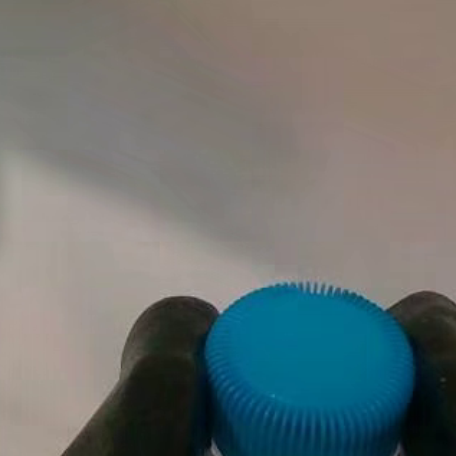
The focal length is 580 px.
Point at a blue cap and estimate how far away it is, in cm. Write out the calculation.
Position in the image: (311, 367)
Endpoints: (213, 391), (410, 391)
Apparent size = 410 - 213 = 197 px
Physical size ≈ 2.6 cm
Distance = focal length × physical size / apparent size = 580 × 2.6 / 197 = 7.7 cm
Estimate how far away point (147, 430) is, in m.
0.063
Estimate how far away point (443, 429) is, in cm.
6.7
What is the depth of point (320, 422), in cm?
7.1
